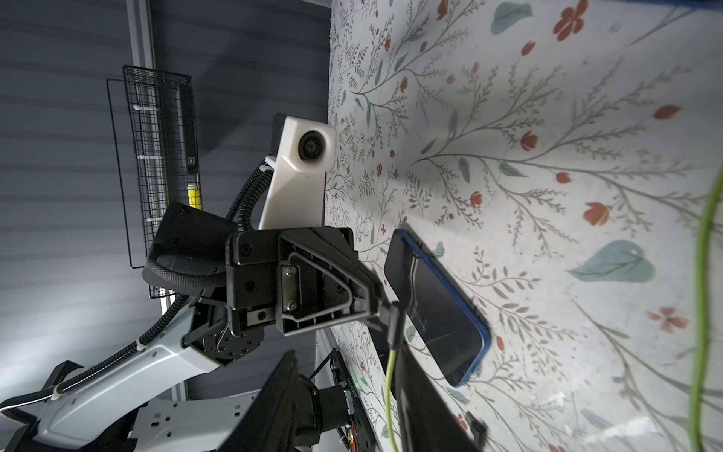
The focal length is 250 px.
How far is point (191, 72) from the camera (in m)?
0.545
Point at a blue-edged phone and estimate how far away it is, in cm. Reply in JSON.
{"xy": [453, 330], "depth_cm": 21.8}
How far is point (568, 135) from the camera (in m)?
0.140
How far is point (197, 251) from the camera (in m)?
0.202
